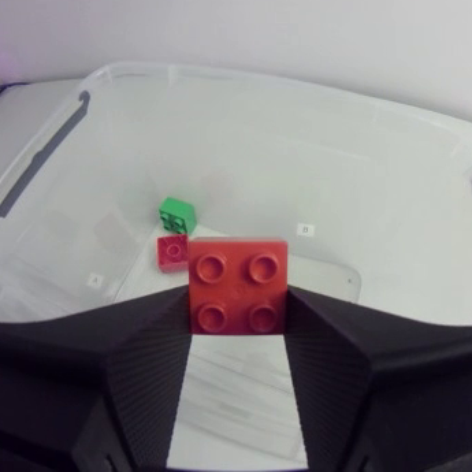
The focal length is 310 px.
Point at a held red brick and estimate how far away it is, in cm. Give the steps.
Pixel: (237, 287)
Opposite edges: (189, 286), (286, 286)
Size in pixels = 286 - 189 = 97 px
Actual size ≈ 3.1 cm
Distance from the camera = focal length · actual size / size in pixels = 310 · 3.1 / 97 = 9.9 cm
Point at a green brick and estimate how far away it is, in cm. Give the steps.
Pixel: (175, 208)
Opposite edges: (158, 214), (195, 217)
Size in pixels = √((195 - 158)² + (217 - 214)²) = 37 px
Actual size ≈ 3.8 cm
Distance from the camera = focal length · actual size / size in pixels = 310 · 3.8 / 37 = 31.8 cm
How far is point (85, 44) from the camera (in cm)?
49.4
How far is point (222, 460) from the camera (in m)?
0.205
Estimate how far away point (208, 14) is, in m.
0.415
